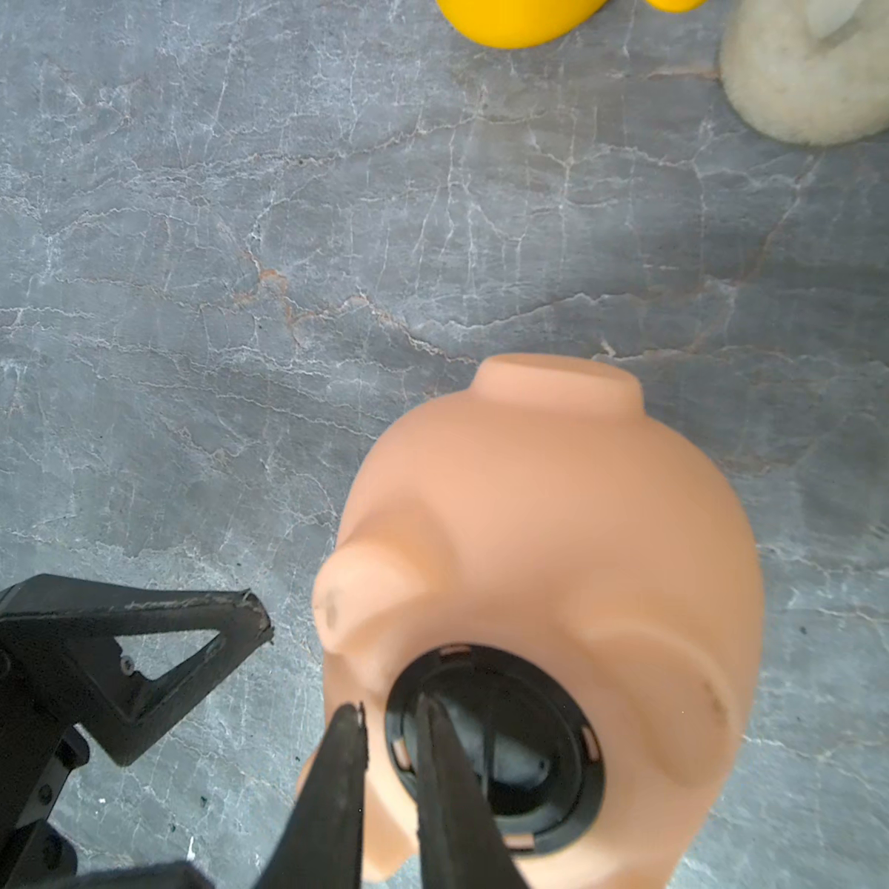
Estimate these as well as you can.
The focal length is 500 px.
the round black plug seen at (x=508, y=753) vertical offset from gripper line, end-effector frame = Down 9 millimetres
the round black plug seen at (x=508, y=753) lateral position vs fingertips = Right 24 millimetres
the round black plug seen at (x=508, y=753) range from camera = 100 millimetres
